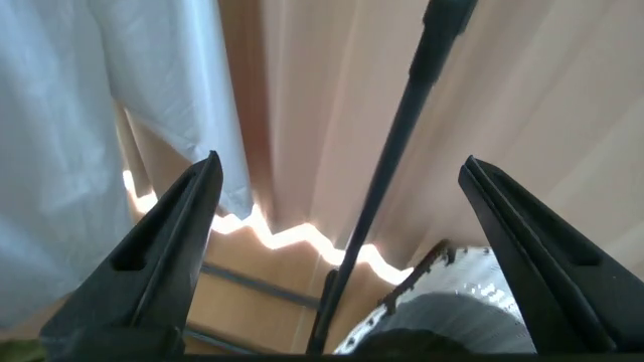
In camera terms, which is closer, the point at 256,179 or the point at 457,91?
the point at 457,91

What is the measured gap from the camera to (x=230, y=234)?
2.882 ft

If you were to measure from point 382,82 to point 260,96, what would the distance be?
219 mm

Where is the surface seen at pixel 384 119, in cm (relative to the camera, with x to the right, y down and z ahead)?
(11.9, -11.6, 58.9)

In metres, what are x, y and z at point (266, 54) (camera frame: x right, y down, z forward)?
(-0.087, -0.210, 0.530)

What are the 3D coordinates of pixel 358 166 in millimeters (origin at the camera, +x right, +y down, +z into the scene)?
(83, -35, 684)

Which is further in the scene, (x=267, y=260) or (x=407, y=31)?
(x=267, y=260)

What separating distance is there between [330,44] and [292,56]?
0.066 m

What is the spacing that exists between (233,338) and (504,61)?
749mm

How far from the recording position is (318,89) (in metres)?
0.564

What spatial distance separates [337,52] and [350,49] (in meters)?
0.021

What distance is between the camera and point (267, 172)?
74.1cm

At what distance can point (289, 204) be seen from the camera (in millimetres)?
818

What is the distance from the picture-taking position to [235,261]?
32.93 inches

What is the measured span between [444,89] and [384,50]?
0.123m

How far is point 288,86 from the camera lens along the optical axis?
56.7cm

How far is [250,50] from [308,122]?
164mm

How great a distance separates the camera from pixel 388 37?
1.579ft

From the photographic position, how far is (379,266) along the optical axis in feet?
2.790

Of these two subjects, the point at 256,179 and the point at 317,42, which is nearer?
the point at 317,42

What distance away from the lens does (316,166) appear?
70.3 cm
